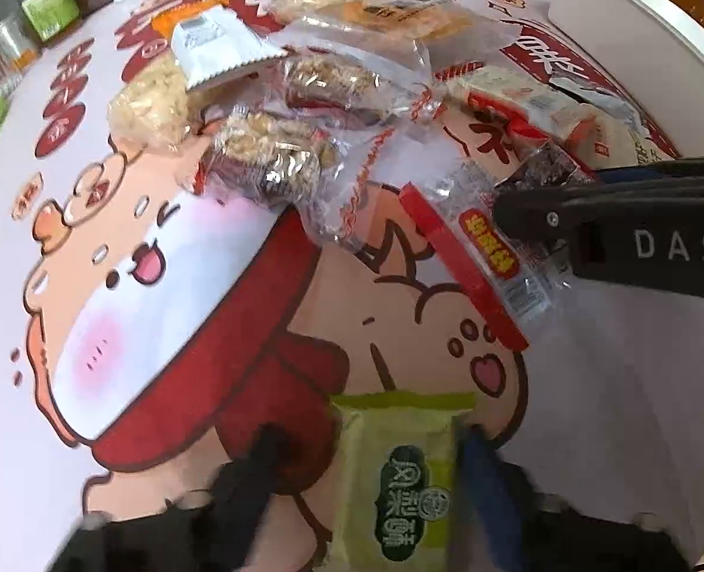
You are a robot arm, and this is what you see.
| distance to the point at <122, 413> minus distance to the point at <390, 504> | 26 mm |
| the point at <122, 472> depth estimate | 110 mm |
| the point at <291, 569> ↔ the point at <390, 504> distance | 48 mm |
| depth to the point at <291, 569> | 98 mm |
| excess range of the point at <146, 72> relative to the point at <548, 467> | 52 mm |
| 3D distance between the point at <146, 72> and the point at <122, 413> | 185 mm |
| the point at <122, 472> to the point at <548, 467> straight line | 169 mm |
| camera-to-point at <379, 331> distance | 131 mm |
